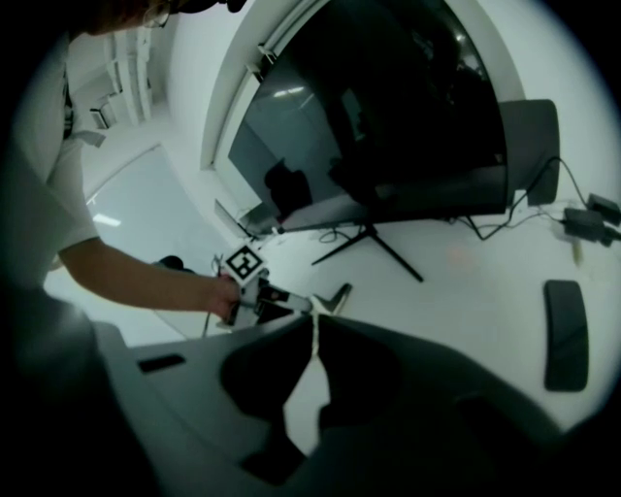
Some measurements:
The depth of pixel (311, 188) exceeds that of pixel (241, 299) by 4.3 in.
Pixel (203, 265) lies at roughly 57.2 in from the camera.
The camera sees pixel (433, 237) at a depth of 12.0 in.
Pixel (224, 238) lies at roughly 63.1 in from the camera.
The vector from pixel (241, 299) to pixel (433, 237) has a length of 17.3 in.
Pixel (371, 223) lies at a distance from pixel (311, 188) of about 6.3 in.
